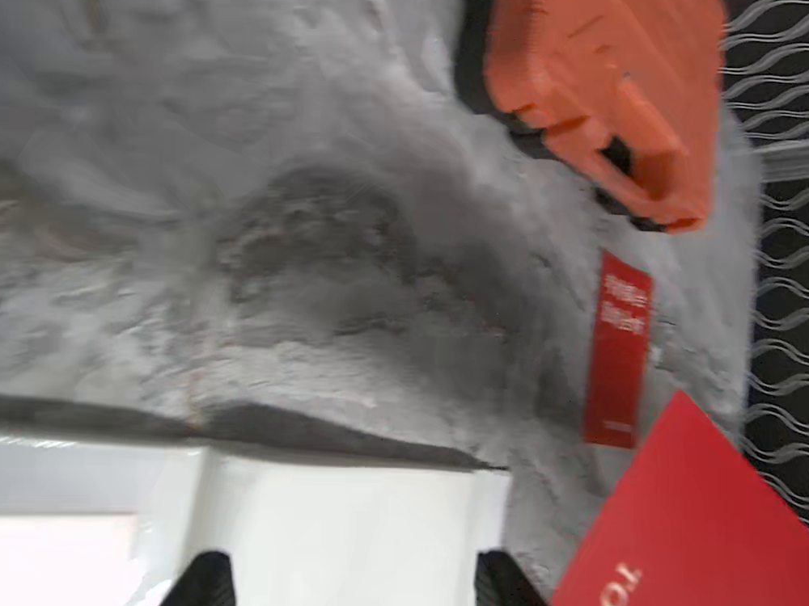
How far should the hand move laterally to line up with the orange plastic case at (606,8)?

right: 142 mm

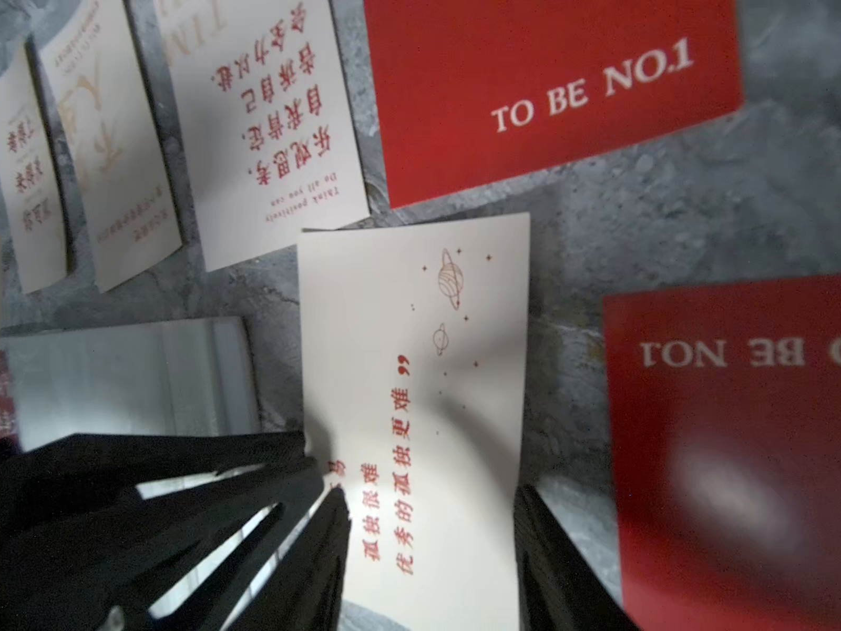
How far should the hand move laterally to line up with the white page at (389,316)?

left: 16 mm

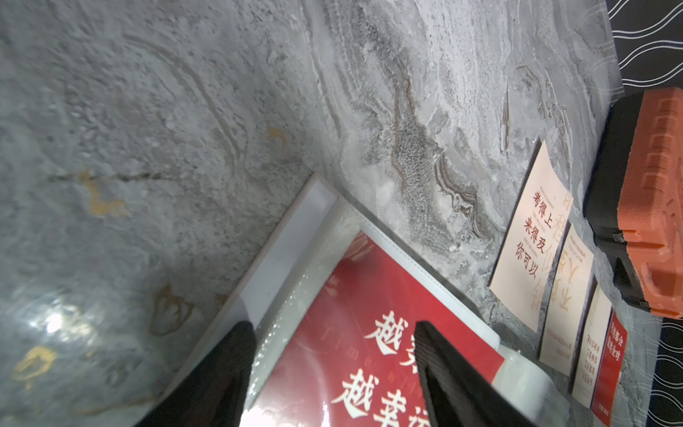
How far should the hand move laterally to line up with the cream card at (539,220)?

right: 198 mm

